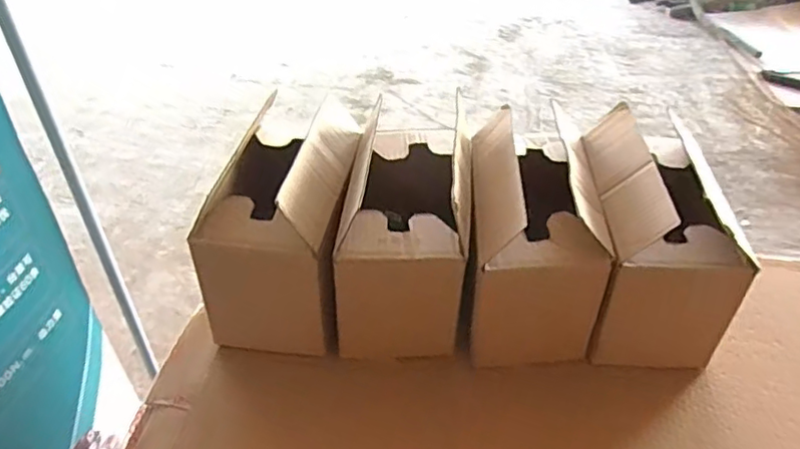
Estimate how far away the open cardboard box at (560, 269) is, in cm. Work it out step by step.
Edge pixels: (507, 108), (505, 366)
True size ≈ 29.5 cm
Size in the image = √((507 - 505)² + (366 - 108)²) = 258 px
Focal length ≈ 610 px
Depth = focal length × true size / size in the image = 610 × 29.5 / 258 = 69.7 cm
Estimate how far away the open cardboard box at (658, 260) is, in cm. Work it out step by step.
Edge pixels: (672, 112), (678, 369)
True size ≈ 29.6 cm
Size in the image = √((678 - 672)² + (369 - 112)²) = 257 px
Depth = focal length × true size / size in the image = 610 × 29.6 / 257 = 70.3 cm
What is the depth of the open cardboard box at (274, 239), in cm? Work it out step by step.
Edge pixels: (274, 92), (240, 347)
True size ≈ 29.8 cm
Size in the image = √((274 - 240)² + (347 - 92)²) = 257 px
Depth = focal length × true size / size in the image = 610 × 29.8 / 257 = 70.7 cm
